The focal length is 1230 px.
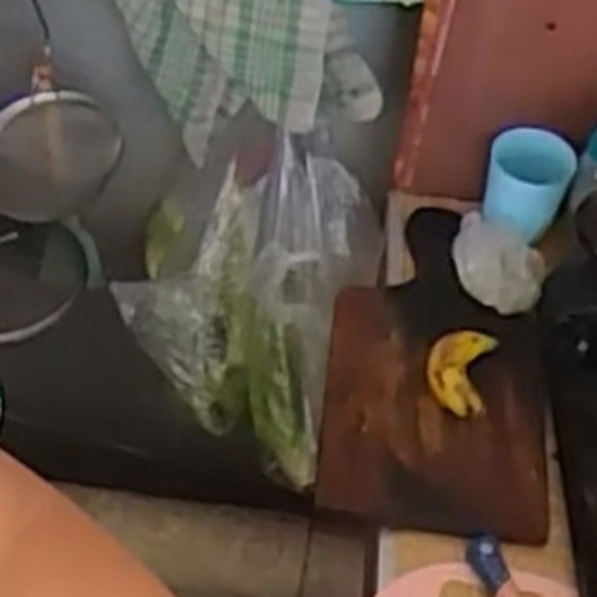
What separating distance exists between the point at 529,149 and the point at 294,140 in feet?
0.71

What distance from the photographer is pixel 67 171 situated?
1.20m

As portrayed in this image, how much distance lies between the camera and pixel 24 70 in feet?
4.04

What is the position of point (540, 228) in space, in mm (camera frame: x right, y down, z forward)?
(217, -63, 1102)

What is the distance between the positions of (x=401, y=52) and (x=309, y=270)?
0.22 m

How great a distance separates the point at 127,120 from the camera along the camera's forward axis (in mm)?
1277

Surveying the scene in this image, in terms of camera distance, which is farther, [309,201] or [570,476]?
[309,201]

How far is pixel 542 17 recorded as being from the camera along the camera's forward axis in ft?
3.32

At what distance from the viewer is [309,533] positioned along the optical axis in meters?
1.46

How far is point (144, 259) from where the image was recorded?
4.628 feet

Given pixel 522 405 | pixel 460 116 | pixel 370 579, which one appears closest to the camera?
pixel 370 579

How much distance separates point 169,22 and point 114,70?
0.465 feet

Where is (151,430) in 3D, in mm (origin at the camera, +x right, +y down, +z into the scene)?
(-175, 158, 1467)

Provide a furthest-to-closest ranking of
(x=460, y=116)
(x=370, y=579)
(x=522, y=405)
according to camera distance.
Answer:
(x=460, y=116) > (x=522, y=405) > (x=370, y=579)

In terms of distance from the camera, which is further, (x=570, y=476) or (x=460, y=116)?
(x=460, y=116)

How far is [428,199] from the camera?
1.20m

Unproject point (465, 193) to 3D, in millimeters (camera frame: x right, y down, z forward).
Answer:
(161, -101, 1185)

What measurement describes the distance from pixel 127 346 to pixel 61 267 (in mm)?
130

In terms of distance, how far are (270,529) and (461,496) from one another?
1.875ft

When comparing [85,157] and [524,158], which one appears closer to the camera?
[524,158]

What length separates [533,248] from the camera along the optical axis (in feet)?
3.46

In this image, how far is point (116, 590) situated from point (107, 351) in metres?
1.02

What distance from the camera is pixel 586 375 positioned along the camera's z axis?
98.6 centimetres
